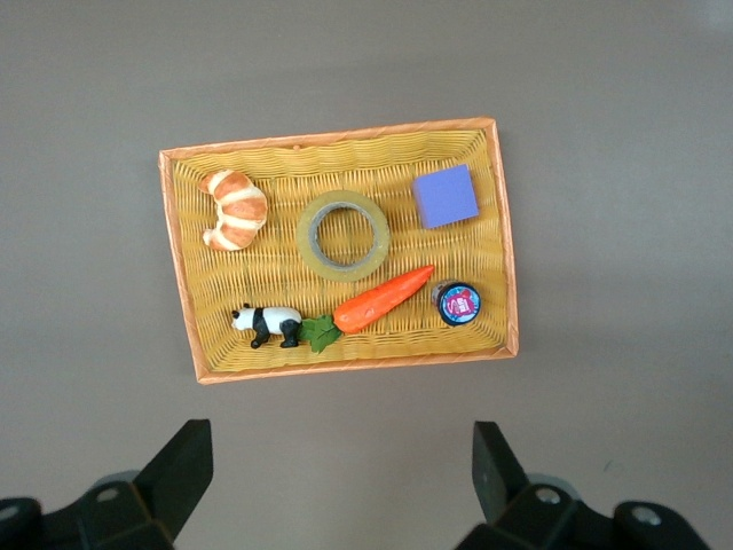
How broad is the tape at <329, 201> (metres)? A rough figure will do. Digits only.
0.11

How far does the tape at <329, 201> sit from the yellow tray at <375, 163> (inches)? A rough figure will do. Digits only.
3

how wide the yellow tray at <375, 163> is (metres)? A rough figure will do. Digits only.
0.28

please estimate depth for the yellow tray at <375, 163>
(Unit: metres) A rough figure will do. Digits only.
0.56

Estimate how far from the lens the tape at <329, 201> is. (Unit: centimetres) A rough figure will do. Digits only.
53

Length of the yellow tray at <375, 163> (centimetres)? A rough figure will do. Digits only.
40

